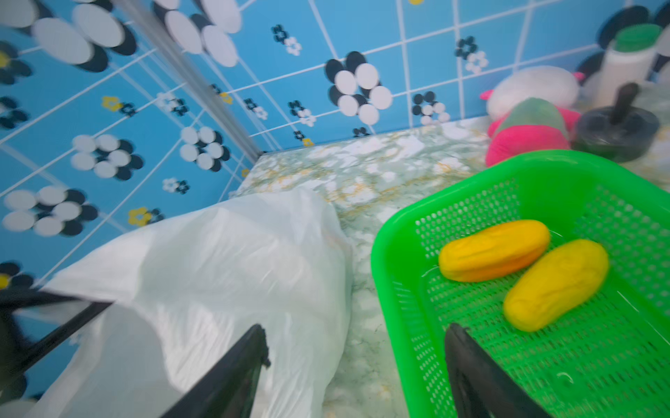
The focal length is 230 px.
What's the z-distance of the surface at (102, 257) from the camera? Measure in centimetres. 18.7 centimetres.
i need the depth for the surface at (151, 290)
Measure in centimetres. 18.3 centimetres.
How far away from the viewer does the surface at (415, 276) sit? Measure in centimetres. 31.7 centimetres.
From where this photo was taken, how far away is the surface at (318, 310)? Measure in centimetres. 27.2 centimetres.
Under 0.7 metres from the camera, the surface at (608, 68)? Yes.
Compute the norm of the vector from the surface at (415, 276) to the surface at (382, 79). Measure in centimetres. 41.6 centimetres.
